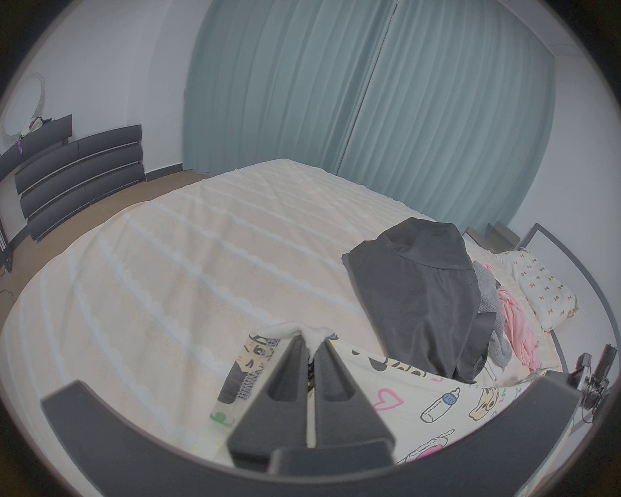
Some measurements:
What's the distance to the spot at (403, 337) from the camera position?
approximately 0.180 m
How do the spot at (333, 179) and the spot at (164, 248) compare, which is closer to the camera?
the spot at (164, 248)
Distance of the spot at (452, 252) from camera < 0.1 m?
no
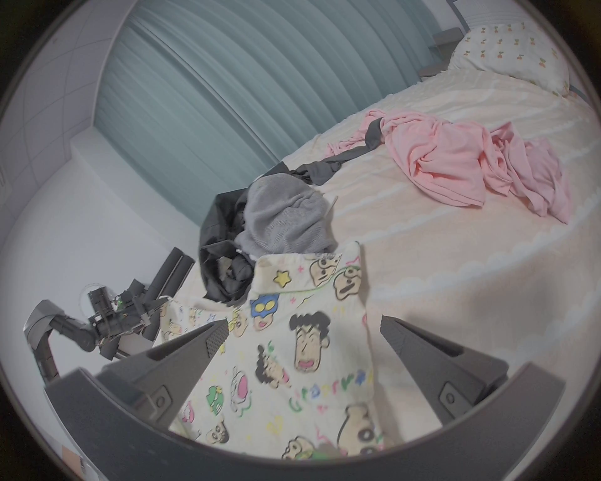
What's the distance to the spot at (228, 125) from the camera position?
approximately 1.149 m
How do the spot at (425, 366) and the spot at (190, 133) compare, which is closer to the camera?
the spot at (425, 366)
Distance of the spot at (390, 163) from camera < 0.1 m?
no
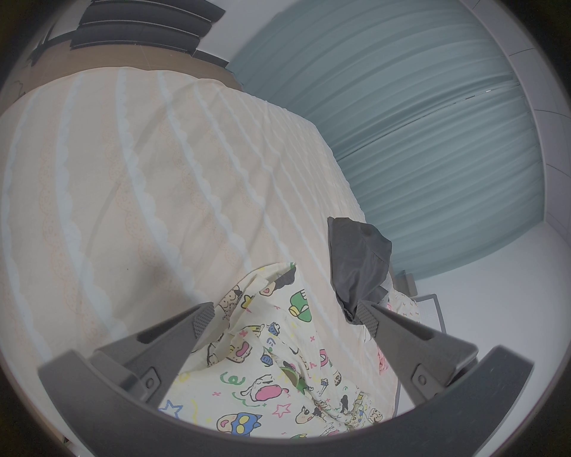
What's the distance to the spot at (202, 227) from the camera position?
approximately 0.162 m
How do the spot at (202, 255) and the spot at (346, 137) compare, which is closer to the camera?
the spot at (202, 255)
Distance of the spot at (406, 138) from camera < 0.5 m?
no
